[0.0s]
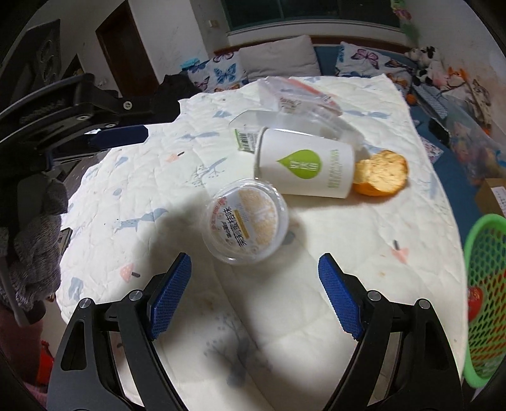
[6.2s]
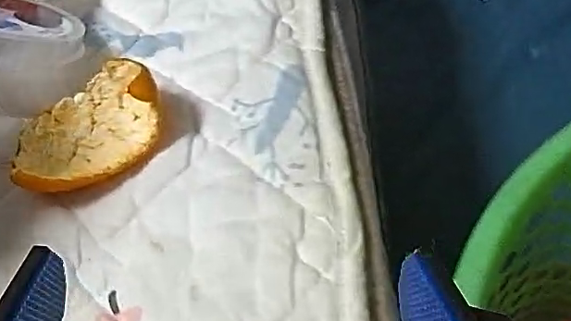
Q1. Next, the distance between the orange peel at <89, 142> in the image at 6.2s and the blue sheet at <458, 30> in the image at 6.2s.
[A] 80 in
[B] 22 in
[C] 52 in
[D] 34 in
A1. B

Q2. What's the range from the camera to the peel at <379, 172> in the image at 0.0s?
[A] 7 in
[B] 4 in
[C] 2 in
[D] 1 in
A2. A

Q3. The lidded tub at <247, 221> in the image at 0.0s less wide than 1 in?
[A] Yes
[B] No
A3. B

